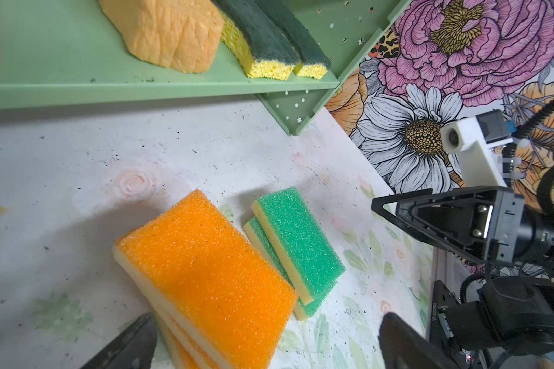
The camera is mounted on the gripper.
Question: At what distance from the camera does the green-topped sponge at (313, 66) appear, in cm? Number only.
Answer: 26.8

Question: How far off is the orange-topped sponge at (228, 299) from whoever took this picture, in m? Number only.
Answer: 0.154

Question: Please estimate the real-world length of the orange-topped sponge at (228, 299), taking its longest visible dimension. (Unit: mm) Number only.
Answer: 113

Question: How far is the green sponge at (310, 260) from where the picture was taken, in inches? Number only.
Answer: 9.7

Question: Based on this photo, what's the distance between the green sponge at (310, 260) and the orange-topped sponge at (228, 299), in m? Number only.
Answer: 0.118

